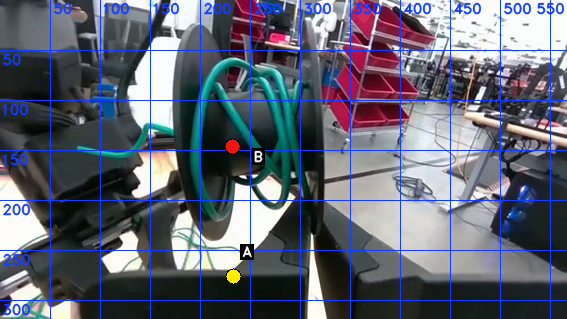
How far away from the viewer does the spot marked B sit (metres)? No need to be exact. 0.1
